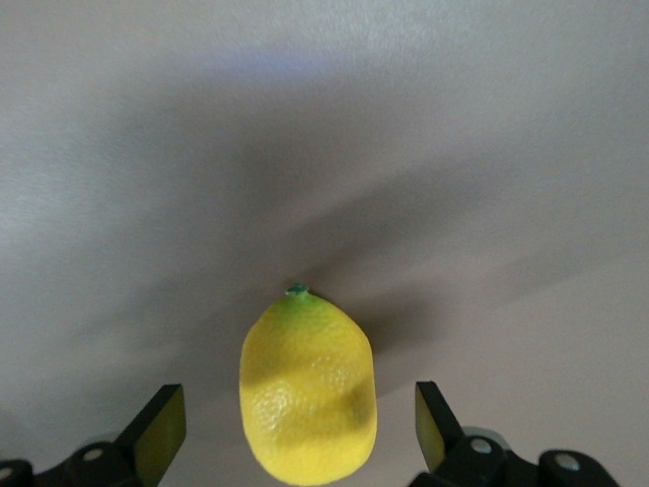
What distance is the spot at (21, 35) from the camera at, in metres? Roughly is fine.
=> 0.15 metres
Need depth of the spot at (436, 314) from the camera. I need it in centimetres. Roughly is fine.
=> 20 centimetres
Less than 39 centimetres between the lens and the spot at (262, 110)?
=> yes
